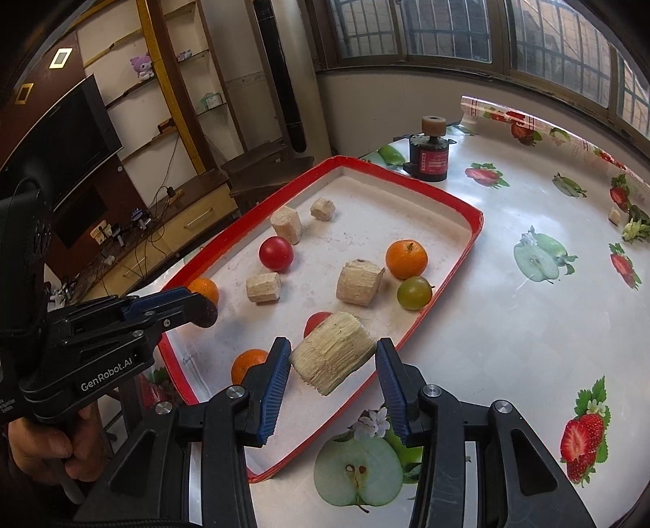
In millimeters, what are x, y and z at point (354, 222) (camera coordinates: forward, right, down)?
(265, 24, -61)

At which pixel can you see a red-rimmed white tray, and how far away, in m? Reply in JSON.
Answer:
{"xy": [447, 280], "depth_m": 0.174}

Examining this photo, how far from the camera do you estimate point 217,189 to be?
1480mm

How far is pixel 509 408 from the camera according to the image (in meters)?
0.061

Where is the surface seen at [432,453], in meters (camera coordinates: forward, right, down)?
(0.051, 0.027, 0.046)

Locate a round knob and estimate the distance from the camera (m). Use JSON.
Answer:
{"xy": [433, 126], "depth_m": 0.255}

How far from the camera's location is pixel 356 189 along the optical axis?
0.981 feet

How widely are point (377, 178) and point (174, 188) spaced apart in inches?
77.21

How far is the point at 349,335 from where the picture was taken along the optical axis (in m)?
0.111

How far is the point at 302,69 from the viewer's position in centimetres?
128.7

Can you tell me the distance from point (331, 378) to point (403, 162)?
1.137 feet

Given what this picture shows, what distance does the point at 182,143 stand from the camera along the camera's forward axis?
1446 mm

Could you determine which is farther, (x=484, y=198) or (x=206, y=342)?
(x=484, y=198)

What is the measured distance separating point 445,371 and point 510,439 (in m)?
0.114

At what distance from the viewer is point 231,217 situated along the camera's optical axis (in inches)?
67.48

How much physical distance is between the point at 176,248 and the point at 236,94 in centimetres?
128.2

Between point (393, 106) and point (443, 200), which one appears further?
point (393, 106)

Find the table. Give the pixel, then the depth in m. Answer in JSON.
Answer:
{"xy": [528, 317], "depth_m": 0.165}

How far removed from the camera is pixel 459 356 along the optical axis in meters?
0.162

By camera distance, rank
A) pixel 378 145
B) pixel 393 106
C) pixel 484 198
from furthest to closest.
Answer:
1. pixel 378 145
2. pixel 393 106
3. pixel 484 198
